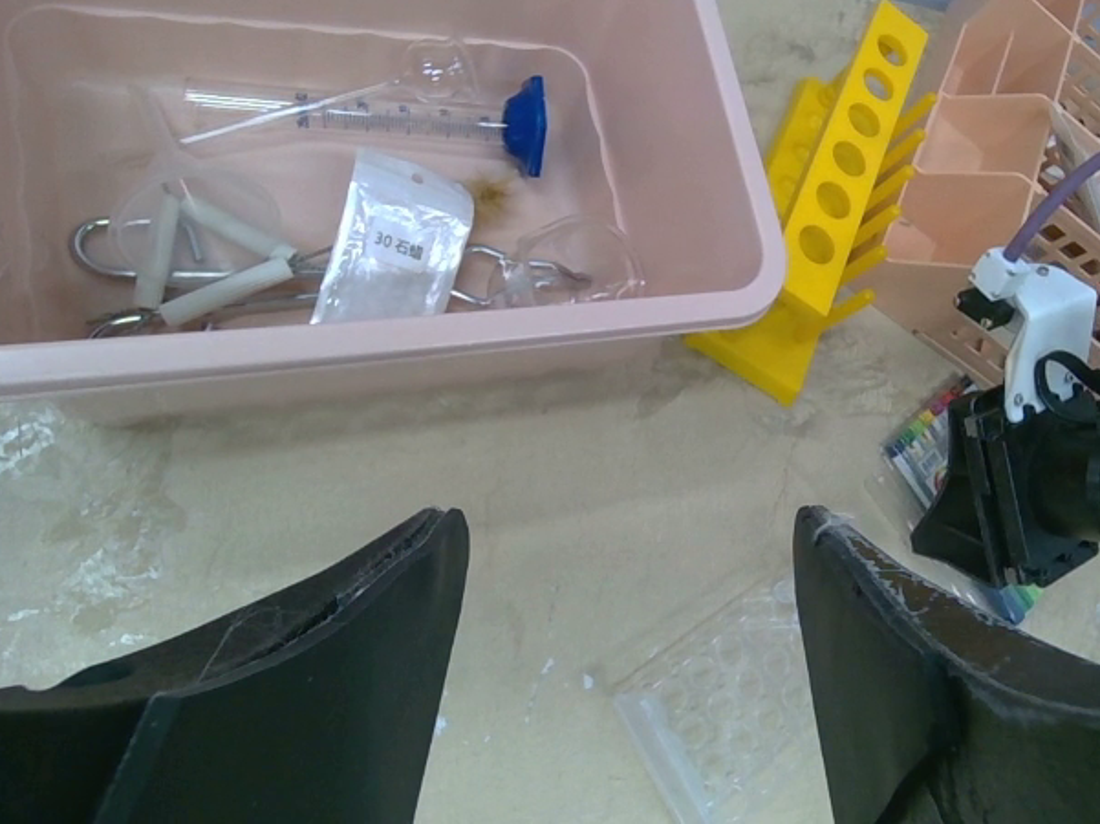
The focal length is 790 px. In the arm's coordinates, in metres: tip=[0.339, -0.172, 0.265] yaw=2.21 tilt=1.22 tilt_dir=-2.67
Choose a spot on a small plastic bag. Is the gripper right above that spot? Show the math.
Small plastic bag: at (407, 224)
Spot straight below the gripper: (424, 619)
Offset right in the image ≈ -0.034 m
Offset up in the image ≈ 0.176 m
Image right, in the arm's axes = (cos(yaw), sin(yaw)) = (cos(2.21), sin(2.21)) = (-0.597, 0.803)
Image up, in the arm's axes = (-sin(yaw), cos(yaw)) = (-0.803, -0.597)
Move = offset right * image right + offset up * image up = -0.034 * (-0.597, 0.803) + 0.176 * (-0.803, -0.597) = (-0.121, -0.132) m
New position = tip + move = (0.339, -0.172) + (-0.121, -0.132) = (0.218, -0.304) m
Distance to move = sqrt((-0.121)^2 + (-0.132)^2) = 0.179 m
Lined up (within 0.02 m)? 0.179 >= 0.02, so no
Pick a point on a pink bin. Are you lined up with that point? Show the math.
Pink bin: at (28, 26)
Spot straight below the gripper: (424, 619)
Offset right in the image ≈ -0.190 m
Offset up in the image ≈ 0.224 m
Image right, in the arm's axes = (cos(yaw), sin(yaw)) = (cos(2.21), sin(2.21)) = (-0.597, 0.803)
Image up, in the arm's axes = (-sin(yaw), cos(yaw)) = (-0.803, -0.597)
Move = offset right * image right + offset up * image up = -0.190 * (-0.597, 0.803) + 0.224 * (-0.803, -0.597) = (-0.066, -0.286) m
New position = tip + move = (0.339, -0.172) + (-0.066, -0.286) = (0.273, -0.458) m
Distance to move = sqrt((-0.066)^2 + (-0.286)^2) = 0.294 m
Lined up (within 0.02 m)? 0.294 >= 0.02, so no
